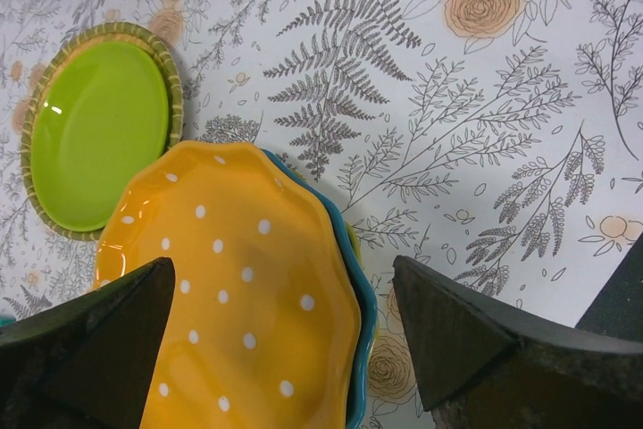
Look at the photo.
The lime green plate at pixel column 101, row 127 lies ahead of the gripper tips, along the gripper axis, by 172 mm.
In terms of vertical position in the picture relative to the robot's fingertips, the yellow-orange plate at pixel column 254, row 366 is further down.
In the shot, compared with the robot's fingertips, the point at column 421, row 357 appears lower.
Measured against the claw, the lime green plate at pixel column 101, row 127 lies left.
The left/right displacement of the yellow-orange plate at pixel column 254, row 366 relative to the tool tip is 15 mm left.
